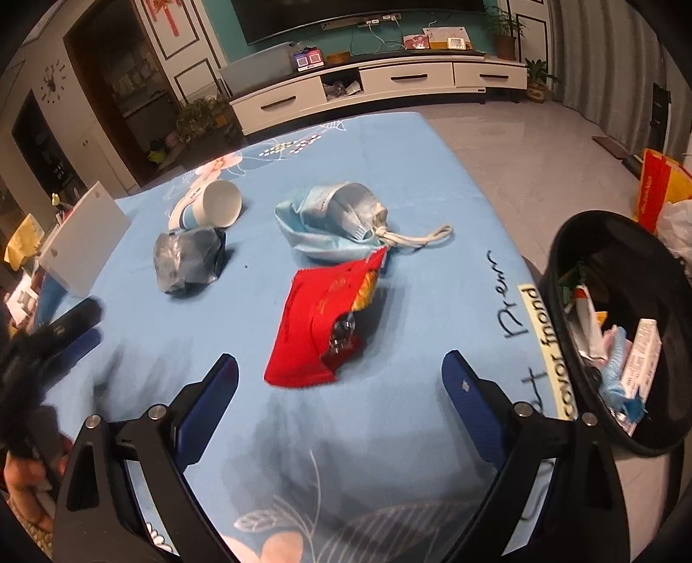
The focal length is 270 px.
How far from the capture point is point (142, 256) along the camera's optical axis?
11.66 inches

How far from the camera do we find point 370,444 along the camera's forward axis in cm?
12.2

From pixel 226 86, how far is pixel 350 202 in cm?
189.6

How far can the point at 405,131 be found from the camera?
0.316 meters

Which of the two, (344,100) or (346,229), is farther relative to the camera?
(344,100)

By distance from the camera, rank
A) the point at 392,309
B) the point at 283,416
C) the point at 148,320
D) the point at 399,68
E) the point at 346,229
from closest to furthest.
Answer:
the point at 283,416 < the point at 392,309 < the point at 346,229 < the point at 148,320 < the point at 399,68

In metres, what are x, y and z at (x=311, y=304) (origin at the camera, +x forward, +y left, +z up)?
(0.134, 0.017, -0.012)

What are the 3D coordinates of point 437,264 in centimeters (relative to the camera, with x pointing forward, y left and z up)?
(18.0, -6.4, 1.2)

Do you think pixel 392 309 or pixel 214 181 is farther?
pixel 214 181

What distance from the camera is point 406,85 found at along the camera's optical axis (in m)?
1.317

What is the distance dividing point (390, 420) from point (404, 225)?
147 mm

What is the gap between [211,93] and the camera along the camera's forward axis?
4.775ft

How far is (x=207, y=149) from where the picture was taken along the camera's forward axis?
1.391 meters

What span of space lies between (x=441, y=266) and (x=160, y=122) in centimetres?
374.5

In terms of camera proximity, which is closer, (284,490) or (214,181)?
(284,490)

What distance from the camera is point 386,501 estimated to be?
101mm

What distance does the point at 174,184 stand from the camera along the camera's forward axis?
16.62 inches

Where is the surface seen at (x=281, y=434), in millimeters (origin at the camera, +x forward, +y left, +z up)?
(134, 37, -89)

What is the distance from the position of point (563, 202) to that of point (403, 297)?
997 mm

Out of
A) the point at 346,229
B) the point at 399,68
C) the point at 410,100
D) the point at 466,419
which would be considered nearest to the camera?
the point at 466,419

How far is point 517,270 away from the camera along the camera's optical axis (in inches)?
6.29

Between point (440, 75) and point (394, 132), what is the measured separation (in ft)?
5.007

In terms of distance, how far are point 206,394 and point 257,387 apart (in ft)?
0.271
